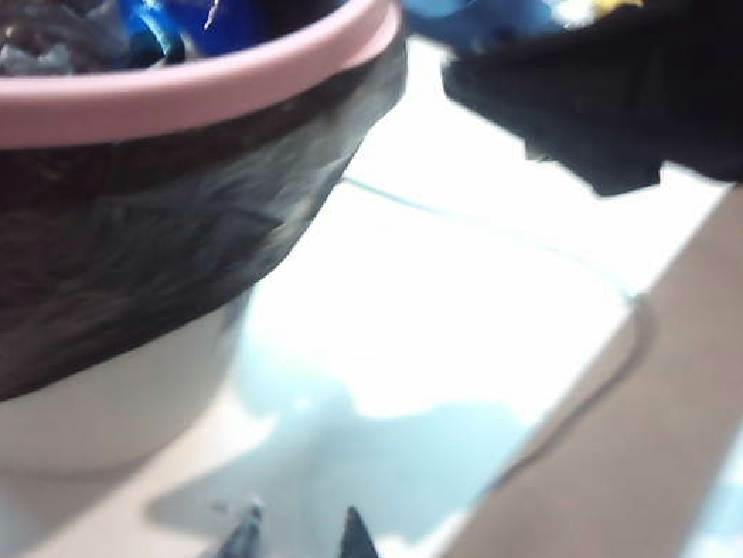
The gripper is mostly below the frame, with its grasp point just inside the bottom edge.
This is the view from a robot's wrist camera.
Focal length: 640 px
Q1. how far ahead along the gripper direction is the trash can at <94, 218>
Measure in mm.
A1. 82 mm

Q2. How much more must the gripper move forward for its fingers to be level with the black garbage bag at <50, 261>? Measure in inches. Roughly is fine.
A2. 3 in

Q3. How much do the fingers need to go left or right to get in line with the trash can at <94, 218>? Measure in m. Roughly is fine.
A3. left: 0.06 m

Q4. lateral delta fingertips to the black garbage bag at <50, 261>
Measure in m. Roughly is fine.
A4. left: 0.07 m

